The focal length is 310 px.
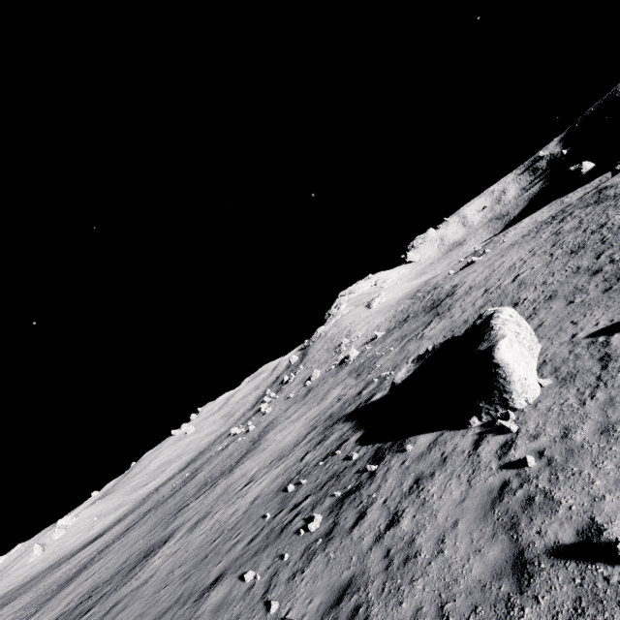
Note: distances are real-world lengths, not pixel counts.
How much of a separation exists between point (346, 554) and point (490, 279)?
31.1 metres

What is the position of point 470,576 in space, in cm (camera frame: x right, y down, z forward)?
(279, 465, 540)

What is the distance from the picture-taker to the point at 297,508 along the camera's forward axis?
12578 mm

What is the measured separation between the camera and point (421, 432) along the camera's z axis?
11.7 meters

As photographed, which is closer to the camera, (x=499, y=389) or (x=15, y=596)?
(x=499, y=389)

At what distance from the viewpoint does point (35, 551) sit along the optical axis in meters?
63.2

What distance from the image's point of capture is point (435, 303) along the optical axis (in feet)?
142

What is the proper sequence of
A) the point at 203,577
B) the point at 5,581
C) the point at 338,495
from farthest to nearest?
the point at 5,581, the point at 203,577, the point at 338,495

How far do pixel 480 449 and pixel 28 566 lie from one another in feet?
303

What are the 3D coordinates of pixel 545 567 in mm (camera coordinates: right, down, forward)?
(3635, 3964, 4777)

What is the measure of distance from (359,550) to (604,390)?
7148 mm

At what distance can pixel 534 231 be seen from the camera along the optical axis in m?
43.6

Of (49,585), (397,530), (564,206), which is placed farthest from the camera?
(564,206)

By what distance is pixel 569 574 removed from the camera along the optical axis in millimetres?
4492

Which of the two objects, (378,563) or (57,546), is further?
(57,546)

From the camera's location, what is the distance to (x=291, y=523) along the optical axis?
11695 millimetres

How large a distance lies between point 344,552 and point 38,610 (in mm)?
34478

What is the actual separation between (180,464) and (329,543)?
278ft

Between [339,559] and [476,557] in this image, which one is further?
[339,559]

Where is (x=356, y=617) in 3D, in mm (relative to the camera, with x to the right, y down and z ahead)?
(928, 6077, 6125)

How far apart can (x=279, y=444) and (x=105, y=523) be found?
62.2m

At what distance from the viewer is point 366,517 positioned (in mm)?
8945

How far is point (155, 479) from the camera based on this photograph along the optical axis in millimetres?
78875
